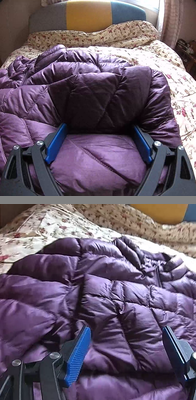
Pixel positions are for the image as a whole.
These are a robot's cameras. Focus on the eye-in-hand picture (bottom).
Question: Determine whether the surface at (87, 378) is located at a distance greater than 270 millimeters from the camera. (Y/N)
Answer: N.

Question: The surface at (187, 358) from the surface at (19, 293), distance? (in millimeters)
Answer: Approx. 183 millimeters.

Question: quick q: the surface at (151, 304) under 440 millimeters from the cam? (Y/N)
Answer: Y.

Question: Of the surface at (122, 379) and the surface at (64, 272), is the latter farther from the camera? (Y/N)
Answer: Y.

Question: Camera distance of the surface at (187, 358)? (in millimeters)
Answer: Approx. 64 millimeters.

Question: Please identify which of the surface at (182, 303) and the surface at (19, 293) is nearest the camera.
Answer: The surface at (19, 293).

